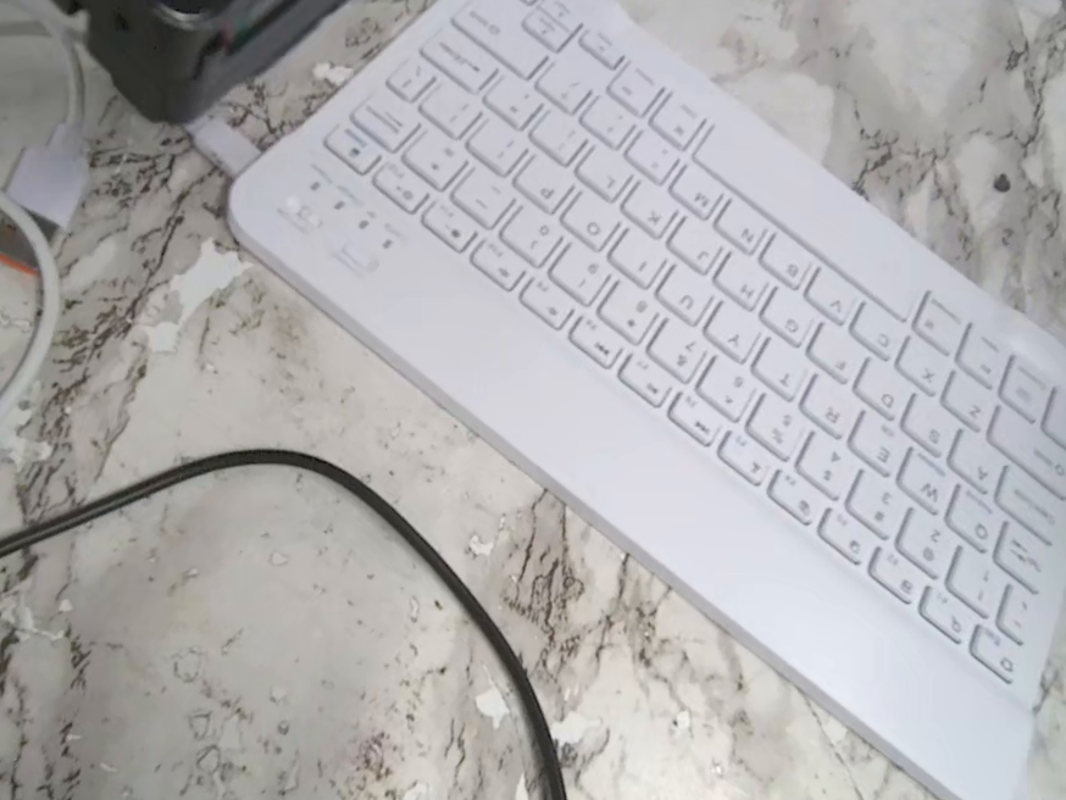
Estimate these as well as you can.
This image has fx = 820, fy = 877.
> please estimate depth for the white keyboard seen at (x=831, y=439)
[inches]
9.3 in
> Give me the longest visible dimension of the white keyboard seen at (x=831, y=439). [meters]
0.249 m
